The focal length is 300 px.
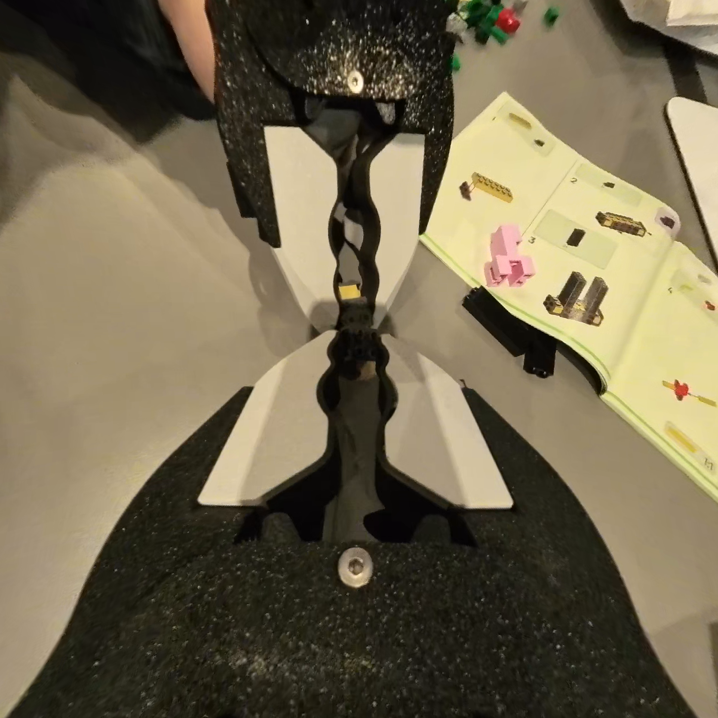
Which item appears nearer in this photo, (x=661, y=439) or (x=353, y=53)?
(x=353, y=53)

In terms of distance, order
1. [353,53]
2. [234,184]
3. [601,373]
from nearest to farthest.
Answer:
[353,53] → [234,184] → [601,373]

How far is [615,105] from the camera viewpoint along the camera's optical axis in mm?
289

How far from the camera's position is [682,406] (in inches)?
8.42

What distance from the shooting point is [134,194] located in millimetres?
162

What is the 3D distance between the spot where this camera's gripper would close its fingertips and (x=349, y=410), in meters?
0.042

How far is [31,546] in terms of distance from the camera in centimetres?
11.9

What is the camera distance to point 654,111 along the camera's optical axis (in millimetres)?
303

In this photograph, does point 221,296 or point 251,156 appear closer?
point 251,156

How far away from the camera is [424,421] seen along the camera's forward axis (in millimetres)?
83

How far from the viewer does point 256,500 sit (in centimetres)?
6.3

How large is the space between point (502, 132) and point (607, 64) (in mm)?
186

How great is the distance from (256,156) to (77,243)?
0.367 ft

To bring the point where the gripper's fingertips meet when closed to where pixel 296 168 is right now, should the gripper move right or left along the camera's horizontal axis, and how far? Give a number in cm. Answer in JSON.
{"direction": "left", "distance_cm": 2.4}

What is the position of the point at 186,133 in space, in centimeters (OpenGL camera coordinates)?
(-10.2, 13.3, -17.7)

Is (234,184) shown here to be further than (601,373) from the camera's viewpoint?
No

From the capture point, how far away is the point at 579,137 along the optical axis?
0.265m

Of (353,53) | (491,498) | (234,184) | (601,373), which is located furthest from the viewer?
(601,373)

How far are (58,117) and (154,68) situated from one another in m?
0.059

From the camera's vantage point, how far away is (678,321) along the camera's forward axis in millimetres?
234

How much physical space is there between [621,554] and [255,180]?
0.898ft

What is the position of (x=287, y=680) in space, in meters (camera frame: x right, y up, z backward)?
(-0.009, -0.041, -0.039)

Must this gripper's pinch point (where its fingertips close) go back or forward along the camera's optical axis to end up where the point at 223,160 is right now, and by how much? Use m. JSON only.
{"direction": "forward", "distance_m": 0.036}

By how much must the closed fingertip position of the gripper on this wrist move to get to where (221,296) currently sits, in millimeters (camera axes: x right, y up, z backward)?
(-73, 23, -16)

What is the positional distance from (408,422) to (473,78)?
0.312 meters

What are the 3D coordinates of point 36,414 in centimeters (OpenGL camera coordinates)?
(-13.8, -2.4, -12.9)

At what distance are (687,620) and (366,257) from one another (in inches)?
11.04
